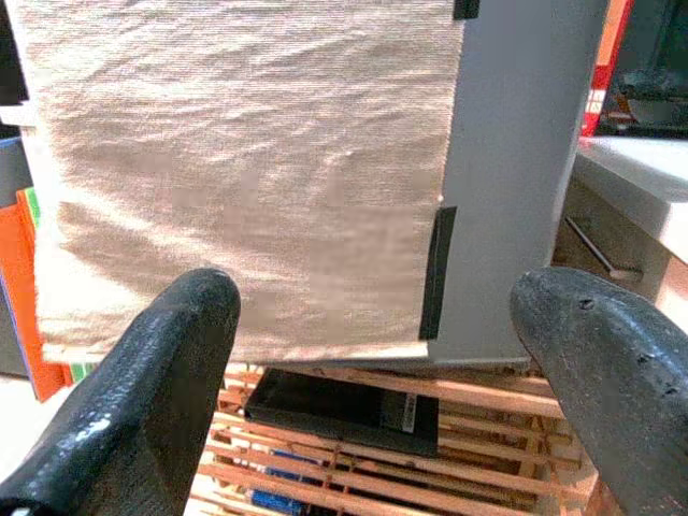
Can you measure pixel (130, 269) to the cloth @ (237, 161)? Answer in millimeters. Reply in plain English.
distance from pixel (130, 269) to the cloth @ (237, 161) is roughly 130 mm
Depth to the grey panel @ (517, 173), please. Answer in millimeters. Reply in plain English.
The grey panel @ (517, 173) lies at roughly 309 mm from the camera.
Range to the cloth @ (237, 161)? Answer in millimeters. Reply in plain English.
The cloth @ (237, 161) is at a depth of 309 mm.
